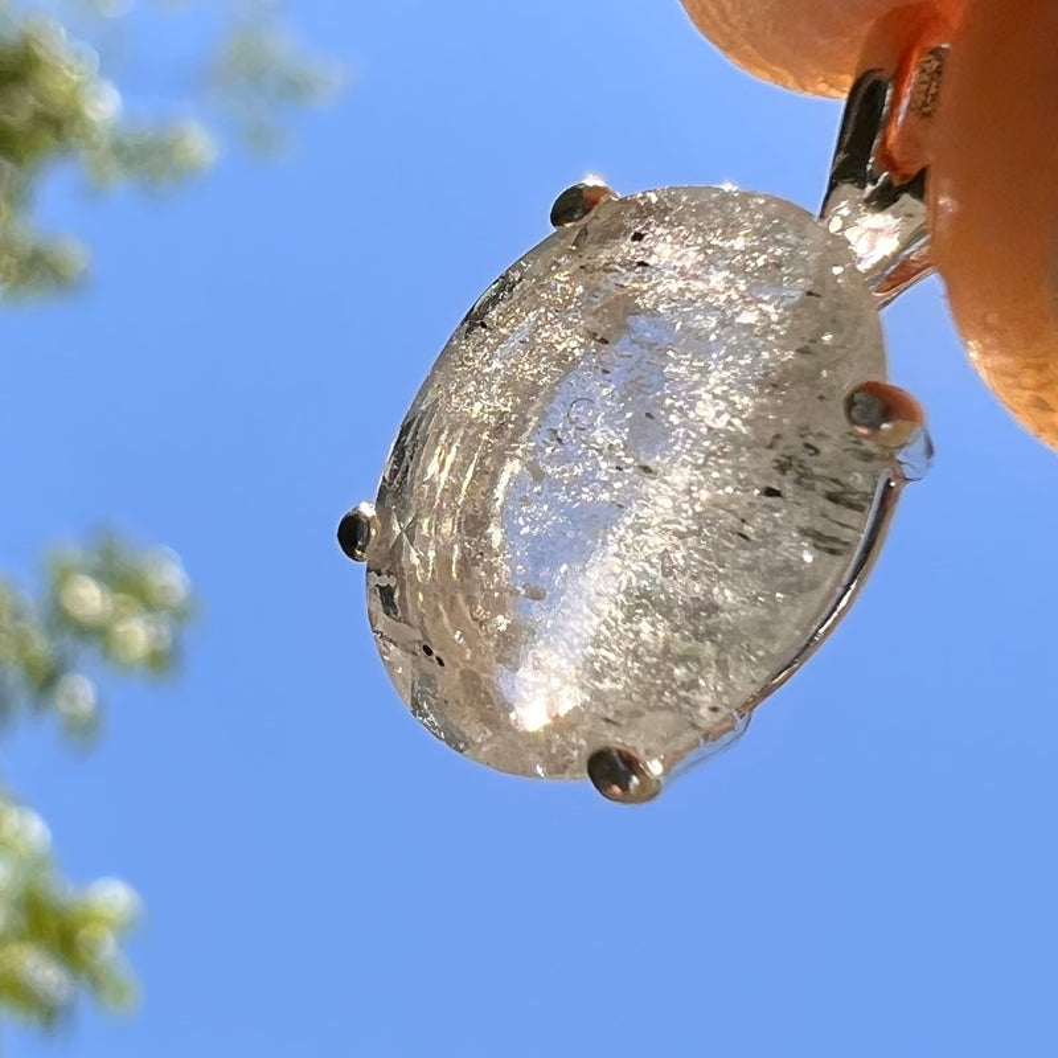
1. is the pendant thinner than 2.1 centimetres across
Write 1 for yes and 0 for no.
1
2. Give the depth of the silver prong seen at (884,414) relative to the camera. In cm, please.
3.9 centimetres
